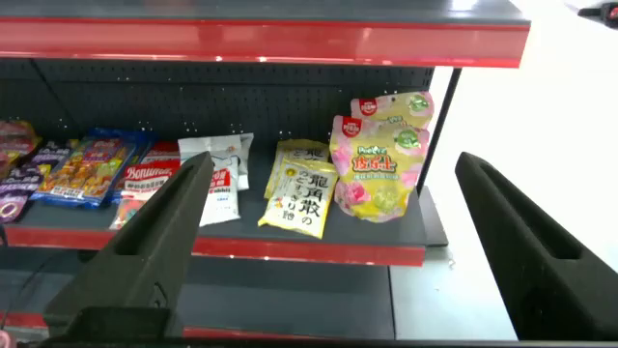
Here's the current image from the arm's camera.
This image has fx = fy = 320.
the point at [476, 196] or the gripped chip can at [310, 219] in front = not in the image
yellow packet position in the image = [301, 188]
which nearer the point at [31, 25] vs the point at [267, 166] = the point at [31, 25]
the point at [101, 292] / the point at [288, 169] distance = 65.8 centimeters
